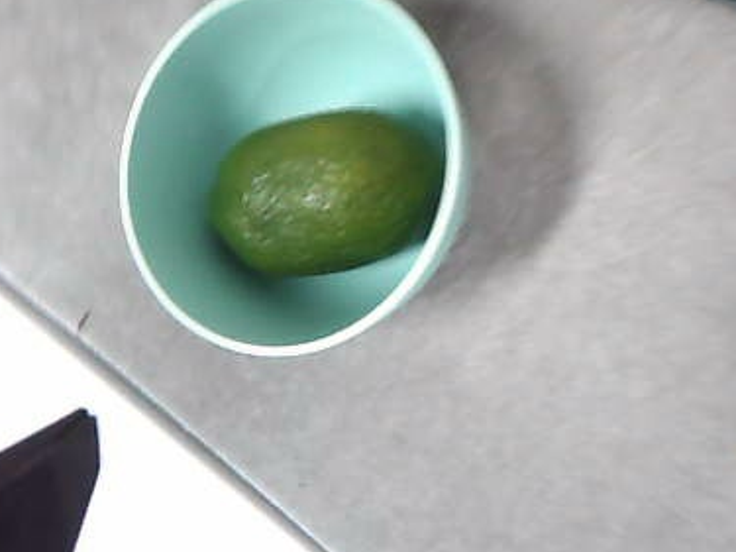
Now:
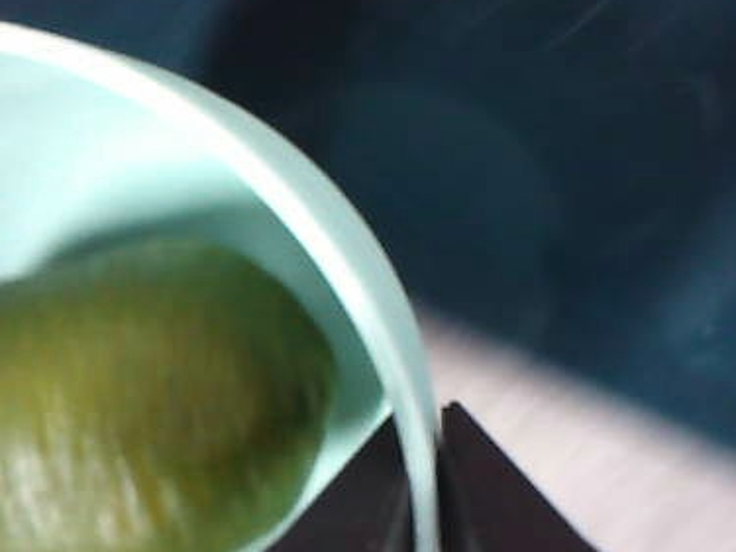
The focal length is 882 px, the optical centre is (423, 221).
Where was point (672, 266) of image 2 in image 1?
out of view
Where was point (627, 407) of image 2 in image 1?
out of view
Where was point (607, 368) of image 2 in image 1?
out of view
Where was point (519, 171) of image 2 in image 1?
out of view
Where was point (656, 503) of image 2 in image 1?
out of view
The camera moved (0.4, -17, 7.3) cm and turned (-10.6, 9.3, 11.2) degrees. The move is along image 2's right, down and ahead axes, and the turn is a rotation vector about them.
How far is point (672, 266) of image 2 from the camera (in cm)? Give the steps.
In image 1: out of view, so can't triangulate
Estimated depth ≈ 19.0 cm
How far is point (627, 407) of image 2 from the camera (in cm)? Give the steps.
In image 1: out of view, so can't triangulate
Estimated depth ≈ 19.8 cm
